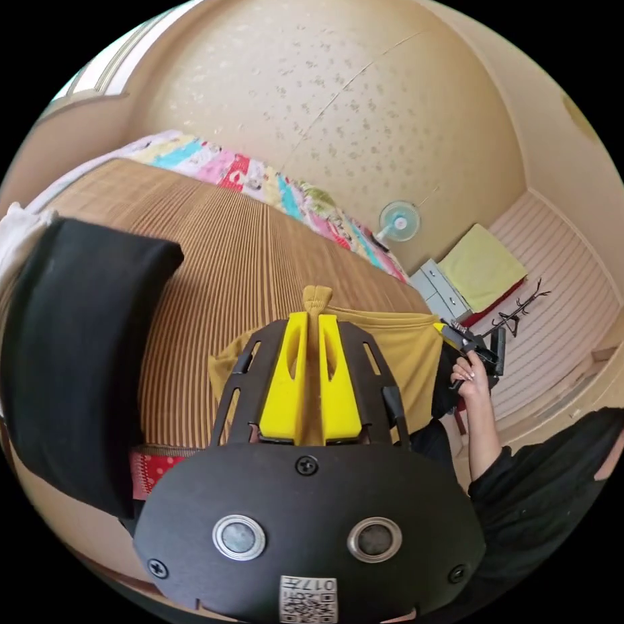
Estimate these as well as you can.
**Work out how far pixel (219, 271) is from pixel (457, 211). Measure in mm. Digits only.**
3681

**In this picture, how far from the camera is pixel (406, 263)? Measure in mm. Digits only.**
3170

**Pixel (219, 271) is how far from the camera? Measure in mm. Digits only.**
555

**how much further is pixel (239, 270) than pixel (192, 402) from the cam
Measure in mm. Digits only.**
305

